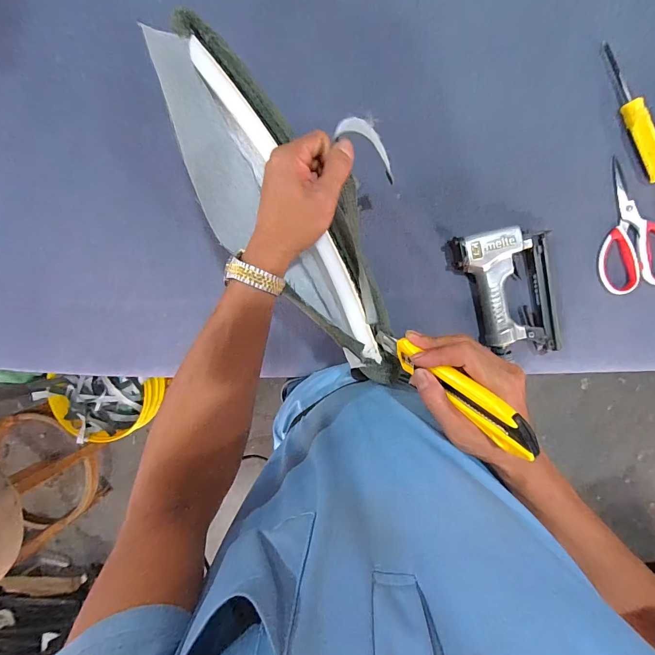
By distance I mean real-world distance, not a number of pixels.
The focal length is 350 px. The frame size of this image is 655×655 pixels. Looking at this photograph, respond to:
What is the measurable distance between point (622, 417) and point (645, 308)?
97.4 centimetres

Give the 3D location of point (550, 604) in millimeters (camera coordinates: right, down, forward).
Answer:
(117, 144, 182)

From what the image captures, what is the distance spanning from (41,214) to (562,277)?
0.85 metres

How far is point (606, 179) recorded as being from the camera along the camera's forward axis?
48.5cm

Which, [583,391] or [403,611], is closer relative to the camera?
[403,611]

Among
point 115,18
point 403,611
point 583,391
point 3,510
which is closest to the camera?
point 403,611

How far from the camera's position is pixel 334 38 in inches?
19.55

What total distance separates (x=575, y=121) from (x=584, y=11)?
0.14m

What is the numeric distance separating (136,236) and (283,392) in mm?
366

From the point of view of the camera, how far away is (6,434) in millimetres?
1548

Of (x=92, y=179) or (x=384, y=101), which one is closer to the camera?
(x=384, y=101)

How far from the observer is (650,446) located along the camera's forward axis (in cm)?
121.0

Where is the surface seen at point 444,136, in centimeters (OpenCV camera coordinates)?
(17.3, -28.2, 50.1)

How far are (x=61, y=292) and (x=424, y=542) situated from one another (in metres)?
0.70

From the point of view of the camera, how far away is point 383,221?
1.761 ft

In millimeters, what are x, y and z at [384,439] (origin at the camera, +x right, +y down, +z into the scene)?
(51, 100, 315)

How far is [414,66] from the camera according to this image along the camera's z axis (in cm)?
49.1

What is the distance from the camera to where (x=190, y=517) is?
0.27 meters

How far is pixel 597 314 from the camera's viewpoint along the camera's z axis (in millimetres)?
514

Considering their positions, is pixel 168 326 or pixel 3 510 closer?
pixel 168 326

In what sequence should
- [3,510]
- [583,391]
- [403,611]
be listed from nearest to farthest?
[403,611] → [3,510] → [583,391]

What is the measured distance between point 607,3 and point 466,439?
0.62 metres

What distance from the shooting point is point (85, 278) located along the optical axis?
61.6cm
